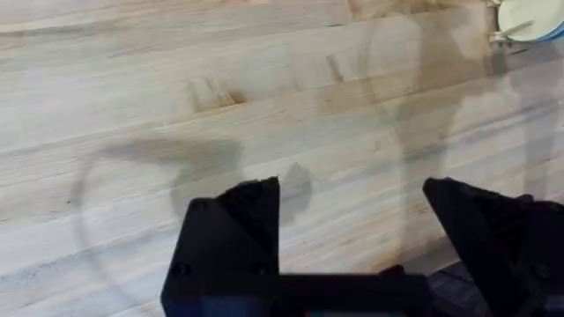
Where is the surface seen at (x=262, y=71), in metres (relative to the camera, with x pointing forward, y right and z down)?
(0.476, -0.026, -0.133)

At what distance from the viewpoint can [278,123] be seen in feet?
1.582

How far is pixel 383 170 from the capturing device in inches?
21.18

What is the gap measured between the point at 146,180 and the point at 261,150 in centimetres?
16.2

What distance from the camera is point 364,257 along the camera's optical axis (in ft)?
1.721

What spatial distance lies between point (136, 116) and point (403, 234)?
45.8cm

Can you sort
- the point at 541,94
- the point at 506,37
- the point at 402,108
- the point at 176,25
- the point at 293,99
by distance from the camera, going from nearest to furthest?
the point at 176,25 < the point at 293,99 < the point at 402,108 < the point at 506,37 < the point at 541,94

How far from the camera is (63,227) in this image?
39.5cm

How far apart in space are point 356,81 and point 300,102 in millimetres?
107

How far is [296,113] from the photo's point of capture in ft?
1.612

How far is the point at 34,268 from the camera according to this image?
0.385 m

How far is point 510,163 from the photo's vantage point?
626 mm

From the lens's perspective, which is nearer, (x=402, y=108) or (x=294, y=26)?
(x=294, y=26)

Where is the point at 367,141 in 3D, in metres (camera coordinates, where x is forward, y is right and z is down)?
(0.529, 0.144, -0.034)

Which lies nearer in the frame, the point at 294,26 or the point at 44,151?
the point at 44,151

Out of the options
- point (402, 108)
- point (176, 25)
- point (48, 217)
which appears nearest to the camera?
point (48, 217)

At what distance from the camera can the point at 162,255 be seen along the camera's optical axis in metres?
0.430

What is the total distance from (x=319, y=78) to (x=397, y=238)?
0.297 m

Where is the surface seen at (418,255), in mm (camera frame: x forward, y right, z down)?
(557, 241, 163)

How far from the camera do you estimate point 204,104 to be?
450 mm

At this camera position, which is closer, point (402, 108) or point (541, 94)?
point (402, 108)

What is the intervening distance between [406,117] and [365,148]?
9.9cm

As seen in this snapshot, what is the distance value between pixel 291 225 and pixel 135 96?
284 mm
